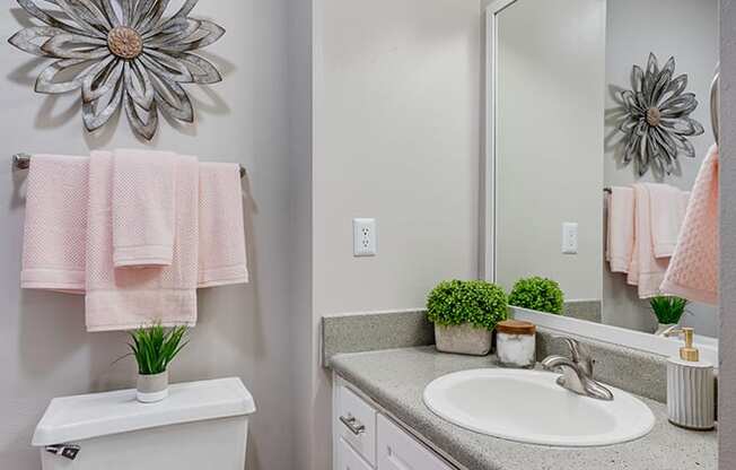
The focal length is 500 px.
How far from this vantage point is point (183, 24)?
4.98 feet

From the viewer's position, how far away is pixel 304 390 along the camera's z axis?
1550 millimetres

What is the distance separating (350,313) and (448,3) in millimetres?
1066

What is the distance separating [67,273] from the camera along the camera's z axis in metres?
1.32

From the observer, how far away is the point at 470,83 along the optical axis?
170 cm

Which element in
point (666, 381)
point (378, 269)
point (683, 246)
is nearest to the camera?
point (683, 246)

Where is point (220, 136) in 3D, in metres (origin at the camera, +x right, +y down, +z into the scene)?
(-0.47, -0.32, 1.61)

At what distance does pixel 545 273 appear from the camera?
1.50m

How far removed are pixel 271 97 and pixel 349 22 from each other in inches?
14.3

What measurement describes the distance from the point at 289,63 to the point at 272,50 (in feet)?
0.24

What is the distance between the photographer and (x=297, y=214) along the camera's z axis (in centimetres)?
160

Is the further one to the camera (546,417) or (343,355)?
(343,355)

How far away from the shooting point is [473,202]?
5.61 ft

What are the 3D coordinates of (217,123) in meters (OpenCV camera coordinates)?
(-0.48, -0.36, 1.60)

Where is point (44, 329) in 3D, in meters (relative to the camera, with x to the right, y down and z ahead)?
(-0.91, 0.26, 1.40)

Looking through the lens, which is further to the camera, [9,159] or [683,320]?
[9,159]

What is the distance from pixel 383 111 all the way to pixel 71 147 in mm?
909

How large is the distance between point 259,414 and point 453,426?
90cm

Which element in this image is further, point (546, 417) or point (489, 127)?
point (489, 127)

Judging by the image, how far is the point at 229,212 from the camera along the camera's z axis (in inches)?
58.9

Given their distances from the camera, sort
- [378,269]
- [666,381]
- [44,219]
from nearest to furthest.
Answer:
[666,381] < [44,219] < [378,269]

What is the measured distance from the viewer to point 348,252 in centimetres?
151

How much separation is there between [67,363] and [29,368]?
89 millimetres
